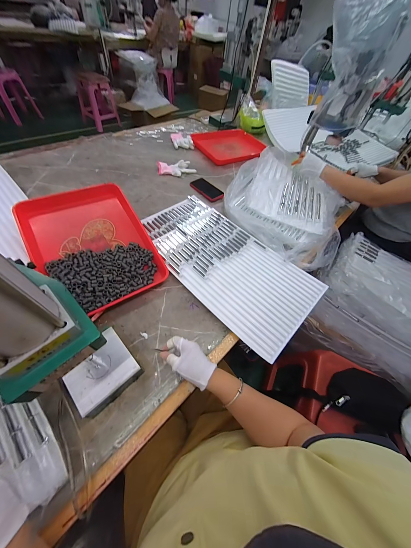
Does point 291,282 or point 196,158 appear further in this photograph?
point 196,158

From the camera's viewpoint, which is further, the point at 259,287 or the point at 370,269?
the point at 370,269

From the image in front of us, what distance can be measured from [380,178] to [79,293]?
1.44 meters

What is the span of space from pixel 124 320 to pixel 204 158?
3.141 ft

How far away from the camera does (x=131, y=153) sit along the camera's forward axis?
1007 millimetres

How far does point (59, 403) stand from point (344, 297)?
2.914 ft

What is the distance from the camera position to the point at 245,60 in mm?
1087

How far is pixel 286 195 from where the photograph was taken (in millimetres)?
828

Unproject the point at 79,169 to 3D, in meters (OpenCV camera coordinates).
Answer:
(-0.568, -0.475, 0.877)

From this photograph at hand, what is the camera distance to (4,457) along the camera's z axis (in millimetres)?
314

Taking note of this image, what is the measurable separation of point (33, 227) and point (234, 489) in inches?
28.36

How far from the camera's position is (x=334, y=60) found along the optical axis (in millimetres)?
724

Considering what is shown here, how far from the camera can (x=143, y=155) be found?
3.325 feet

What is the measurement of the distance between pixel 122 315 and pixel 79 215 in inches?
14.50

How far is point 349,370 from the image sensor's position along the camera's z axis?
0.68 metres

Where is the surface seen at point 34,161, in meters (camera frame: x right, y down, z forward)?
(-0.759, -0.501, 0.859)

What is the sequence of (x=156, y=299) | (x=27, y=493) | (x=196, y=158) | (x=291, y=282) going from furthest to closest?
(x=196, y=158) → (x=291, y=282) → (x=156, y=299) → (x=27, y=493)

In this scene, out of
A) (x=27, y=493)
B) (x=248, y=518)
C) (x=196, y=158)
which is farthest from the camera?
(x=196, y=158)

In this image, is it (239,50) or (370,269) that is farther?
(239,50)

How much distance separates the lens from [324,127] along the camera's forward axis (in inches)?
35.62

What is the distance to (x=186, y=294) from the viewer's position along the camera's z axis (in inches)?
22.50

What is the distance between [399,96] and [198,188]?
53.75 inches

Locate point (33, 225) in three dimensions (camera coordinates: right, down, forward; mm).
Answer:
(-487, -137, 550)
